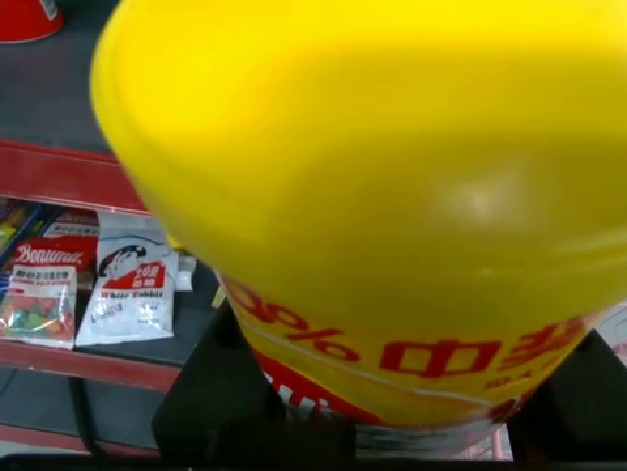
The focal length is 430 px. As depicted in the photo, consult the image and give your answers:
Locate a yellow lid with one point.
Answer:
[418,196]

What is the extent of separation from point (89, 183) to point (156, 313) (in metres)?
0.40

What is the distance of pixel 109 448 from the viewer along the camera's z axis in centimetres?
94.9

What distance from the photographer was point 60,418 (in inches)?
38.44

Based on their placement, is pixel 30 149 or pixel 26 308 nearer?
pixel 30 149

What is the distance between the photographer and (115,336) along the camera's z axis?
64.9cm

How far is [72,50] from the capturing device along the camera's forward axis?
36.4cm

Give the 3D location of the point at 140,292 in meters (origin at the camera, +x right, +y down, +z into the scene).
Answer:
(-0.259, 0.086, 0.665)

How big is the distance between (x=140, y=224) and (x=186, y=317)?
174mm

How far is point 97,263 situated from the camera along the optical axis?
2.251 feet

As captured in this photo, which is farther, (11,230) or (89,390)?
(89,390)

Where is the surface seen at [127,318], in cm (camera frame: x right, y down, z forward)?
(-27.3, 12.3, 65.4)

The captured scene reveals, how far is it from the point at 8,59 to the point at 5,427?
0.93 m

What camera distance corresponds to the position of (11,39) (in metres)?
0.37

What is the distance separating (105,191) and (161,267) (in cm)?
40.1

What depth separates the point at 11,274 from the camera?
2.320 ft

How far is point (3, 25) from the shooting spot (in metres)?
0.36
